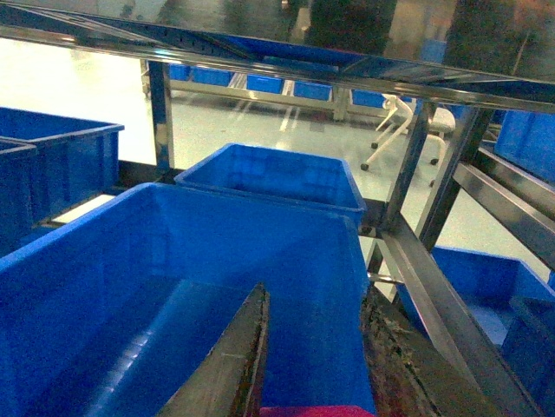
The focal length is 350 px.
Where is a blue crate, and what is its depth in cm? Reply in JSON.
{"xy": [313, 182], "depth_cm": 96.9}
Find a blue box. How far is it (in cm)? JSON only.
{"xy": [75, 165], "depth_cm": 80.7}
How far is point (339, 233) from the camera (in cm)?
51.8
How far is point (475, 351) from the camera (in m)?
0.51
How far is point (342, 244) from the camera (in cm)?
48.9
